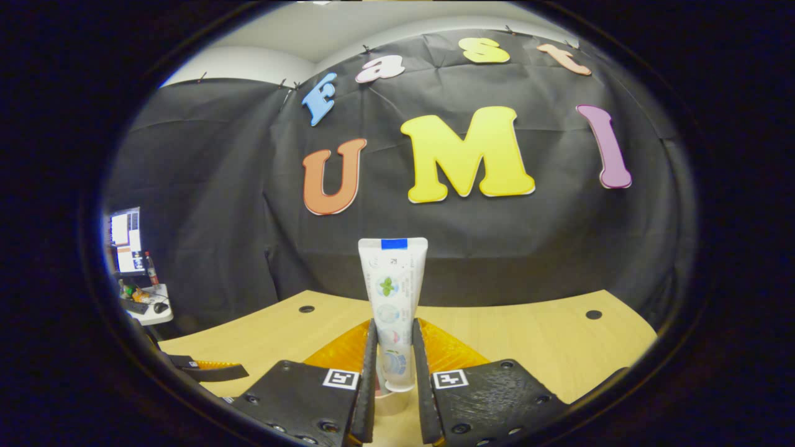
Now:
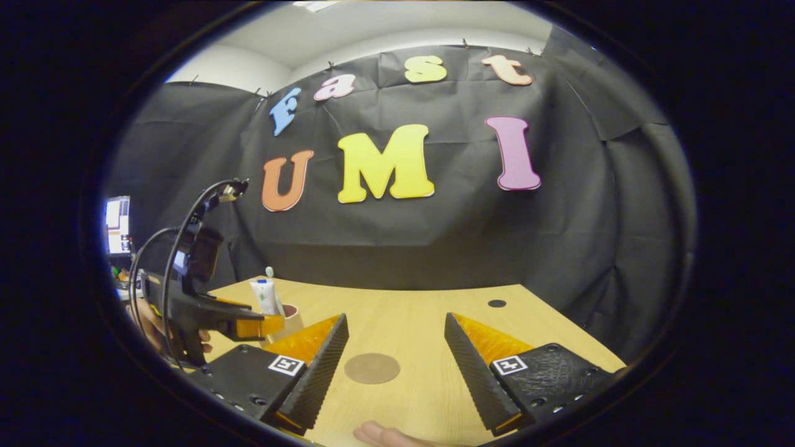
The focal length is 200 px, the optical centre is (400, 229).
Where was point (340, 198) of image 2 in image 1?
[412, 197]
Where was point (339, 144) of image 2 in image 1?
[402, 129]
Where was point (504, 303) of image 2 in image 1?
[600, 313]
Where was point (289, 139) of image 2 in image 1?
[331, 128]
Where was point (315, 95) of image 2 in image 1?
[357, 78]
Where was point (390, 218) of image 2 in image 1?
[480, 222]
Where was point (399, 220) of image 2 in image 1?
[492, 225]
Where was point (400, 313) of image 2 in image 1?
[506, 342]
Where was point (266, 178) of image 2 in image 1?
[308, 175]
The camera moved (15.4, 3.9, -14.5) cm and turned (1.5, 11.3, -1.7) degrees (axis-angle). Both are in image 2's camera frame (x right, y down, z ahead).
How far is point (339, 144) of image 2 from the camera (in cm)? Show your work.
Match in image 1: (402, 129)
Lens distortion: too large to triangulate
Depth ≈ 72.3 cm
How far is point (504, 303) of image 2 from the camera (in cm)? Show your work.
Match in image 1: (600, 313)
Lens distortion: too large to triangulate
Depth ≈ 47.3 cm
